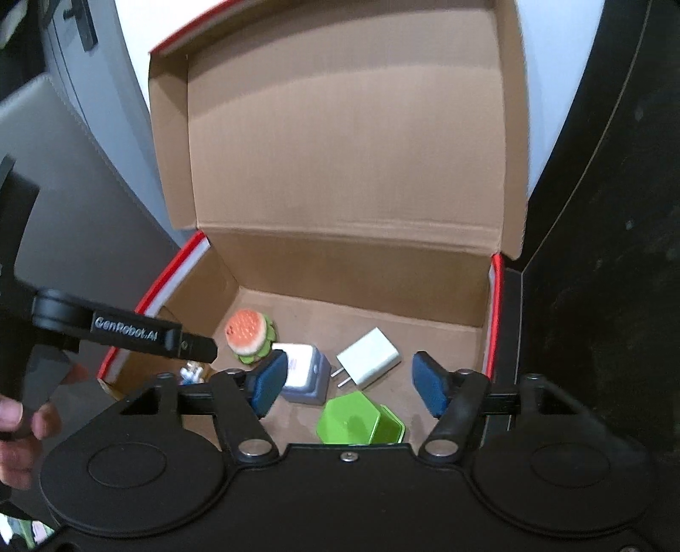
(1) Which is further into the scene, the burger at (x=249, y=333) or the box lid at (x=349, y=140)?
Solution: the burger
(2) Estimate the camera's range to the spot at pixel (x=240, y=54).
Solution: 21.2 cm
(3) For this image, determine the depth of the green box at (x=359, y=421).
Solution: 19.9 cm
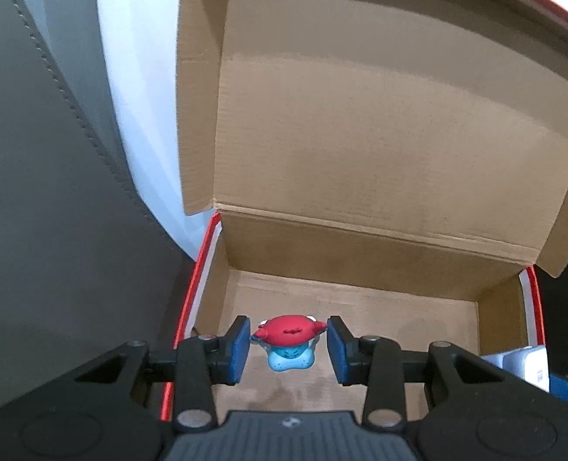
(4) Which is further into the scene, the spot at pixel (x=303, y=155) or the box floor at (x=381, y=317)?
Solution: the box floor at (x=381, y=317)
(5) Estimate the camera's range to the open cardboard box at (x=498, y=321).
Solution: 27.1 cm
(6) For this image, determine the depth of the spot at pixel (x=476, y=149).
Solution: 20.6 cm
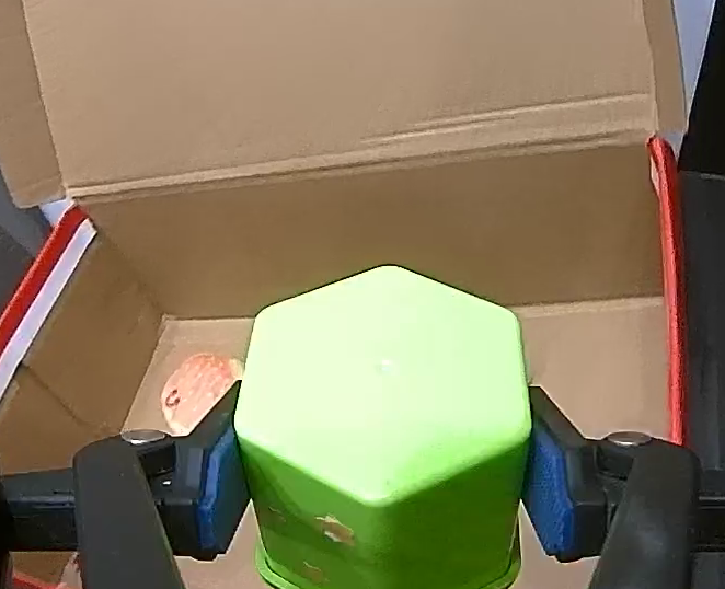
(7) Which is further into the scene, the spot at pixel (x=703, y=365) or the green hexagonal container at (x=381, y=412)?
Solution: the spot at pixel (x=703, y=365)
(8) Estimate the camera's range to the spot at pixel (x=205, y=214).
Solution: 38.7 cm
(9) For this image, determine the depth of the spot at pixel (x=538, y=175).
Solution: 31.8 cm
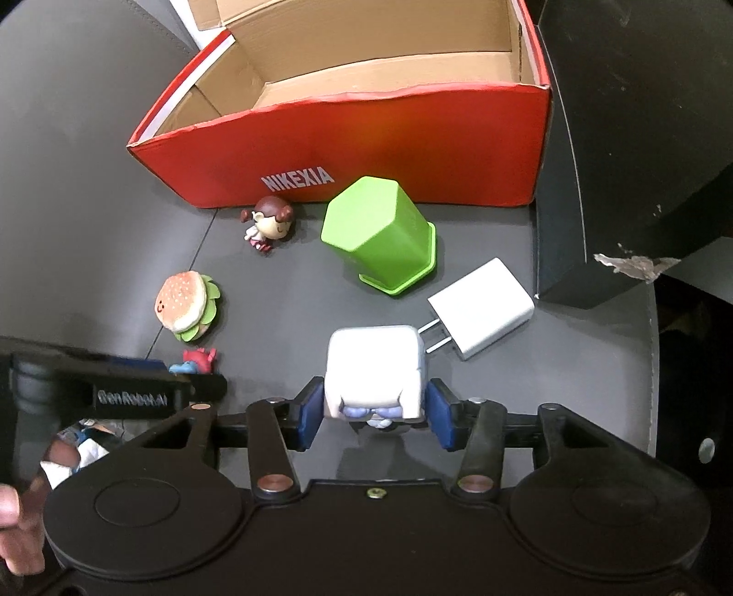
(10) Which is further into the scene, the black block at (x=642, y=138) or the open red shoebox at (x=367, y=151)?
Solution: the open red shoebox
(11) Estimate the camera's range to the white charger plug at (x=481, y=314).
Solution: 16.1 cm
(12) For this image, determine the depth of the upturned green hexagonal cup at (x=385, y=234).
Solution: 16.1 cm
